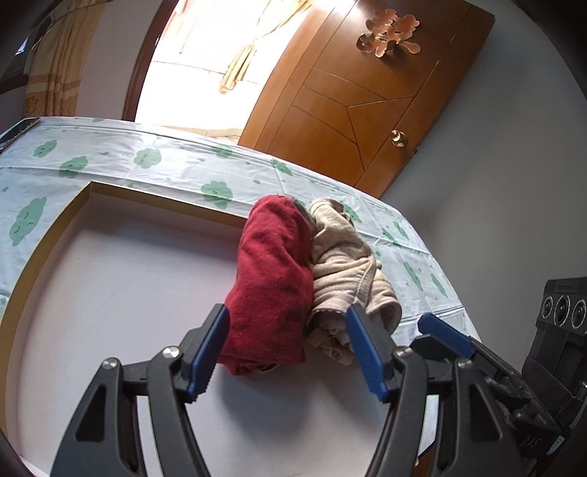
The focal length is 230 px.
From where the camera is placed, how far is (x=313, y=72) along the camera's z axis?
2.711 ft

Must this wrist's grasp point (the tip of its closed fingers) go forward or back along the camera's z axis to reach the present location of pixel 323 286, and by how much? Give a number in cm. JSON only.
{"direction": "forward", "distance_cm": 3.4}

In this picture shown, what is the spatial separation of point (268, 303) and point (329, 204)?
0.432 ft

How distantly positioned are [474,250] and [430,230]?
0.661 feet

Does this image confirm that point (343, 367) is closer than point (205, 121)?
Yes

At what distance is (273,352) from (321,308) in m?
0.048

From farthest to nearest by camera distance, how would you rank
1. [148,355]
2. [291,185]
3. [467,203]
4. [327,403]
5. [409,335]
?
1. [467,203]
2. [291,185]
3. [409,335]
4. [327,403]
5. [148,355]

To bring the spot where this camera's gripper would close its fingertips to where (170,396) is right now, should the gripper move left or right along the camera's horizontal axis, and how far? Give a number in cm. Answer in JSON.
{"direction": "left", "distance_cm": 3.6}

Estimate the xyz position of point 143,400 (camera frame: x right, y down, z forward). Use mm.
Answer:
(-87, 89, 90)

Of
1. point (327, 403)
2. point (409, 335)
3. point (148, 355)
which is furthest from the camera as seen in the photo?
point (409, 335)

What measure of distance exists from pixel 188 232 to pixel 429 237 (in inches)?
34.05

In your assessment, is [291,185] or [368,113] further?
[368,113]

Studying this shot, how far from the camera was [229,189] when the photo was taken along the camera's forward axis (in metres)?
0.289

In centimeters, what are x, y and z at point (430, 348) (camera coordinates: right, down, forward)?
(6.8, 4.6, 8.4)

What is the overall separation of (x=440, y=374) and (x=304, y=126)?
1097 mm

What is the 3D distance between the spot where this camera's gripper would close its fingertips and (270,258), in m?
0.035

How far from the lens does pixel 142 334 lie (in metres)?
0.120

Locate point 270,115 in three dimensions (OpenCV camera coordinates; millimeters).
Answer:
(-97, -749, 1072)

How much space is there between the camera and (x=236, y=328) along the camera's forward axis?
0.118m

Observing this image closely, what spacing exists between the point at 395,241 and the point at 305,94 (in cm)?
87.7

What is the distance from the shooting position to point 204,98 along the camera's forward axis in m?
1.955

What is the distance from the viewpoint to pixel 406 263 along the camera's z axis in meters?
0.405

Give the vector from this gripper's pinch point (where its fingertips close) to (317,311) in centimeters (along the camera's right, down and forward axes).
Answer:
(2.2, 0.9, 2.7)

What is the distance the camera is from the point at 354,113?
0.773 m

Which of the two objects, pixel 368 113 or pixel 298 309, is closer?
pixel 298 309

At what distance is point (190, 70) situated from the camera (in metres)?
1.583

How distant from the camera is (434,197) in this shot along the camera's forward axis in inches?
28.23
